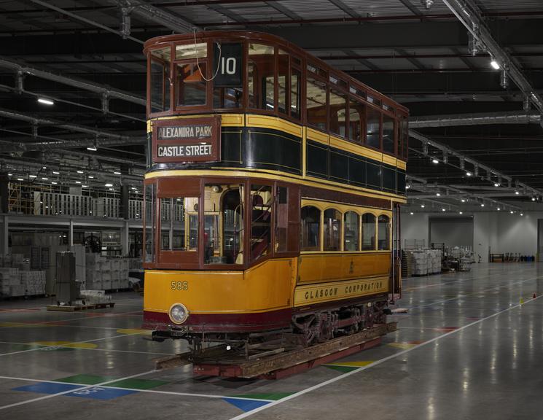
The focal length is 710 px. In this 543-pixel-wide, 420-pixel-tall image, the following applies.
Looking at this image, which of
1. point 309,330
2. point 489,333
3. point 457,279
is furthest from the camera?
point 457,279

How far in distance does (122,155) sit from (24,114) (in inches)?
551

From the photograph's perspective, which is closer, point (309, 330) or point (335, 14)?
point (309, 330)

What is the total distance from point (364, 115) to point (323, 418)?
25.7 feet

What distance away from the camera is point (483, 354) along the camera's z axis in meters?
15.1

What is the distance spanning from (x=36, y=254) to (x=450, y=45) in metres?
24.3

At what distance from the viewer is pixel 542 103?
2339cm

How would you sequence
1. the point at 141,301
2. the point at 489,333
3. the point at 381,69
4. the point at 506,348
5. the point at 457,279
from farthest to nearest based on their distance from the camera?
the point at 457,279, the point at 141,301, the point at 381,69, the point at 489,333, the point at 506,348

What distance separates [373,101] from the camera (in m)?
15.8

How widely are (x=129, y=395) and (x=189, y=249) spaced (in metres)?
2.43

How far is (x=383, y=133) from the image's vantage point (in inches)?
646

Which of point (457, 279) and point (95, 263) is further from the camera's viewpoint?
point (457, 279)

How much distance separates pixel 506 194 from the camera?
58125 millimetres

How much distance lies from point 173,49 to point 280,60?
179cm

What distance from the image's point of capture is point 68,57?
2156cm

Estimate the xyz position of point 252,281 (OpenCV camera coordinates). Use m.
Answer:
(-0.30, 1.12, 11.08)

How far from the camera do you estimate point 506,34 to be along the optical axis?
1792cm

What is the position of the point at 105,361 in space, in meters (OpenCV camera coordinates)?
(-3.35, 3.05, 14.22)

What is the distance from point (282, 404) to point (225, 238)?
109 inches

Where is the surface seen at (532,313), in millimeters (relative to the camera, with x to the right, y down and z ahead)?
(8862, 3527, 23969)

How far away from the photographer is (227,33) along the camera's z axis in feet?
36.8

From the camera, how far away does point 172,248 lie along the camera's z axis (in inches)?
444

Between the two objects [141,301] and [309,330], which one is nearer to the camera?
[309,330]
